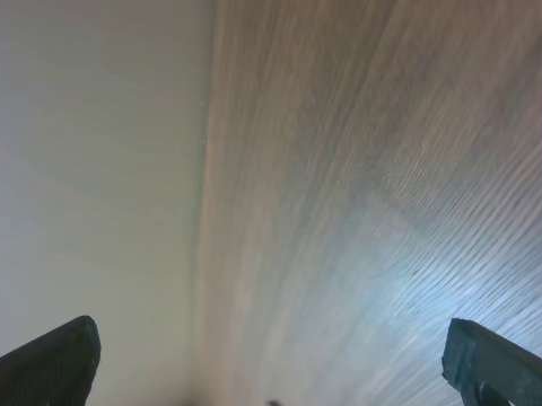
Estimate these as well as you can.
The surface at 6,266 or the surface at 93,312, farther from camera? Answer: The surface at 93,312
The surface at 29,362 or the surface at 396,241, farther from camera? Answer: The surface at 396,241
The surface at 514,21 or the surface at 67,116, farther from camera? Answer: The surface at 67,116
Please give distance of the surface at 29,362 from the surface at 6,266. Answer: Roughly 545 millimetres
